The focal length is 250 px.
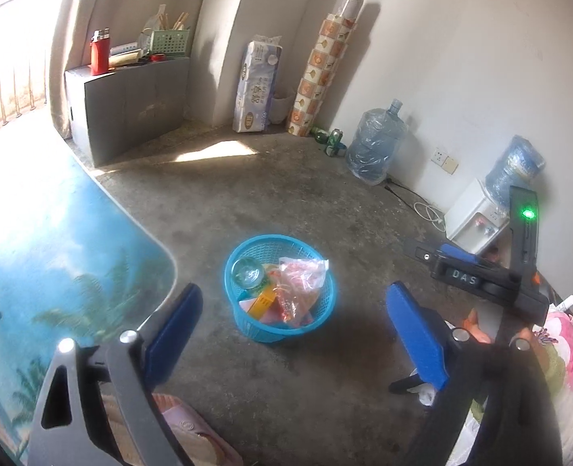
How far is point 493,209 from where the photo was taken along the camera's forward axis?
3.220 ft

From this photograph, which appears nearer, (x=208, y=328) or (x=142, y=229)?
(x=142, y=229)

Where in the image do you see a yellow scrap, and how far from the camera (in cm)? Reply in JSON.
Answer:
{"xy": [264, 304], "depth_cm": 49.0}

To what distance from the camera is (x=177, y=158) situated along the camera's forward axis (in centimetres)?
102.2

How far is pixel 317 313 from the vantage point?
1.831 feet

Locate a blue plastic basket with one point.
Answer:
(267, 332)

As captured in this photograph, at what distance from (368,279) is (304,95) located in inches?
42.34

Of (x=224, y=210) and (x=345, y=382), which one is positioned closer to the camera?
(x=345, y=382)

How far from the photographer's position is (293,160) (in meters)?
1.260

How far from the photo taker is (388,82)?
1165 mm

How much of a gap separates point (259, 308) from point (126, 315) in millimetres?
354

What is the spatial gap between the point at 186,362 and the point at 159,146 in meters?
0.968

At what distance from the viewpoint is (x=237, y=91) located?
3.898 ft

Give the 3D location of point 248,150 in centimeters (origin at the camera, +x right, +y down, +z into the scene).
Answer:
(-19.8, -41.9, 120.5)

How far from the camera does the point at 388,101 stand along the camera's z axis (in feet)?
4.059

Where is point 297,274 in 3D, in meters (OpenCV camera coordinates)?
(0.025, 0.098, 0.576)

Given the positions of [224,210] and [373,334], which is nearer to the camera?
[373,334]

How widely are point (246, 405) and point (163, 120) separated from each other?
1238 mm

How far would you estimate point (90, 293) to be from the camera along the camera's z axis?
15.7 centimetres
